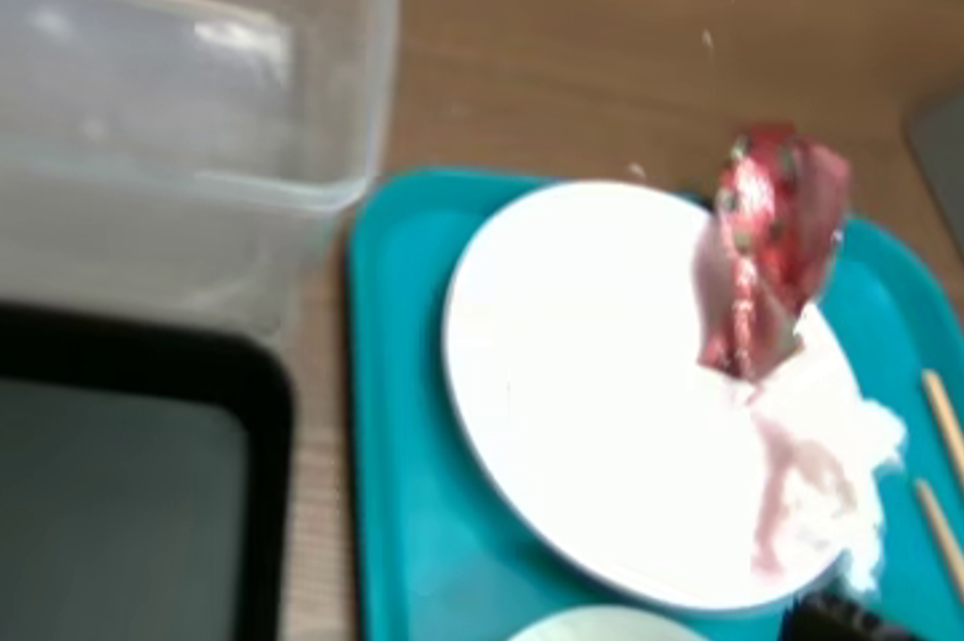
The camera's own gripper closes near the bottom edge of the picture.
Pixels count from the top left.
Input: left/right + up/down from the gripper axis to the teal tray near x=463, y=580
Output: 3.4 cm to the right, 14.9 cm down
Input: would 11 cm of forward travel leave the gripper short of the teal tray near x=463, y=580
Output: yep
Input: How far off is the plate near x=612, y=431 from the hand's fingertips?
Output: around 27.5 cm
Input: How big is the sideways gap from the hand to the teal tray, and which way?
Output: 3.4 cm to the right
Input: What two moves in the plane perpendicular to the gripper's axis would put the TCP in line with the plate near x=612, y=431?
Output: 9.9 cm to the right, 12.3 cm down
